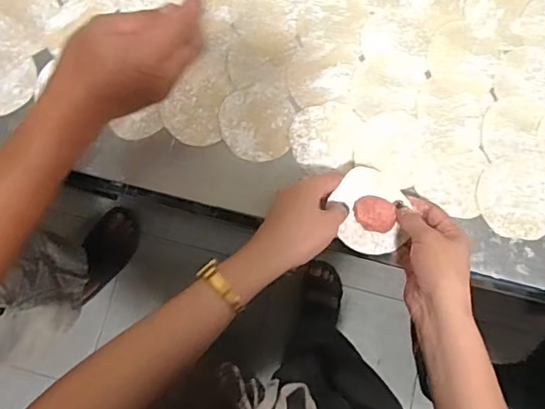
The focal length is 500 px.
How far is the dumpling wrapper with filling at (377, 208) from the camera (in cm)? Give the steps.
Edges: (368, 167), (368, 256)
Actual size ≈ 8.6 cm
Size in the image = 256 - 167 = 89 px
Depth = focal length · actual size / size in the image = 500 · 8.6 / 89 = 48.3 cm
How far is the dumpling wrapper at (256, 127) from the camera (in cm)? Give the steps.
Edges: (257, 82), (257, 163)
Actual size ≈ 8.7 cm
Size in the image = 163 - 82 = 81 px
Depth = focal length · actual size / size in the image = 500 · 8.7 / 81 = 53.7 cm
